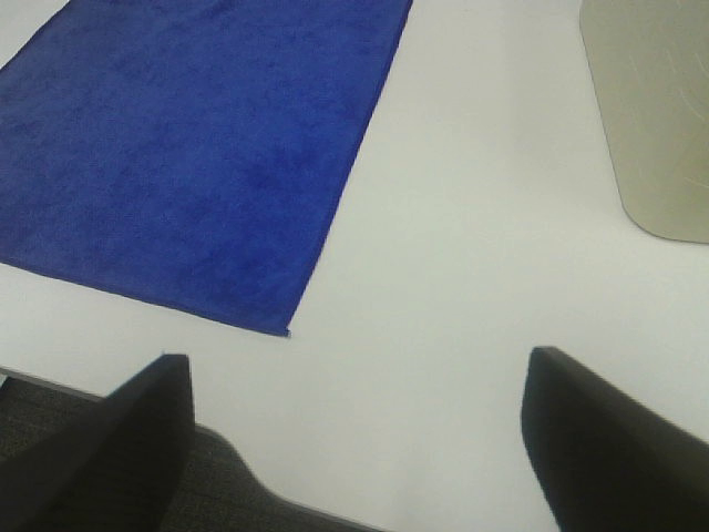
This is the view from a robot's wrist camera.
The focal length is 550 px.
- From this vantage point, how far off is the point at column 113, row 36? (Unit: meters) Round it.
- Maybe 0.57 m.
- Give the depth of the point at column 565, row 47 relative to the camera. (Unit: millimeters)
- Roughly 565 mm.
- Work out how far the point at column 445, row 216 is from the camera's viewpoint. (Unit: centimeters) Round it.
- Roughly 44 cm from the viewpoint.
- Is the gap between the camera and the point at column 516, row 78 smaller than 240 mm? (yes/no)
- no
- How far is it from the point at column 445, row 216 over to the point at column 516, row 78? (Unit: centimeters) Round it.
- approx 19 cm
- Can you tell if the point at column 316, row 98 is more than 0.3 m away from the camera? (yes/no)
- yes
